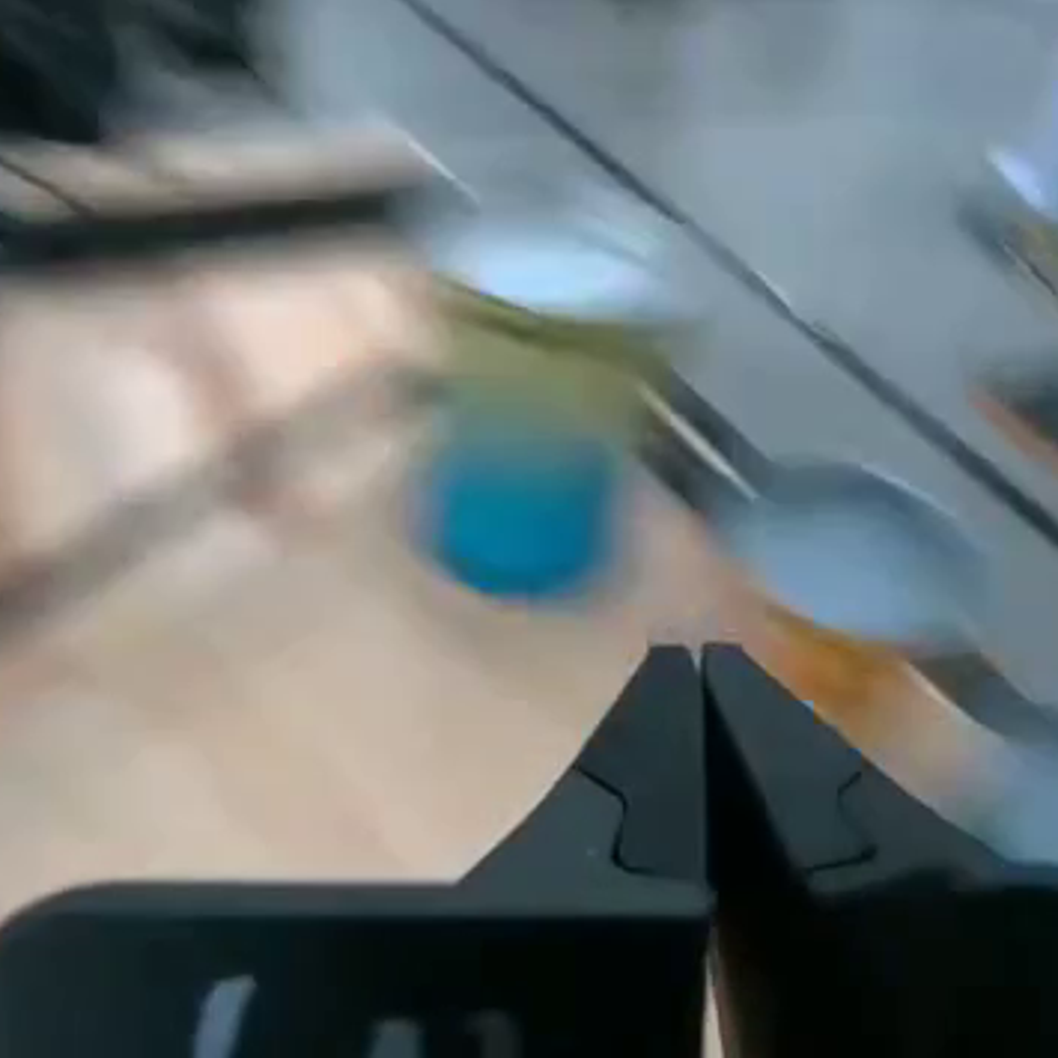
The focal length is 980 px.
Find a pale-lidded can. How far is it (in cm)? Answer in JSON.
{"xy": [552, 299], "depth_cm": 22.2}
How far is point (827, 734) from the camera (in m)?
0.082
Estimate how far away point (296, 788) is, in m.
0.230
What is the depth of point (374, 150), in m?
0.801
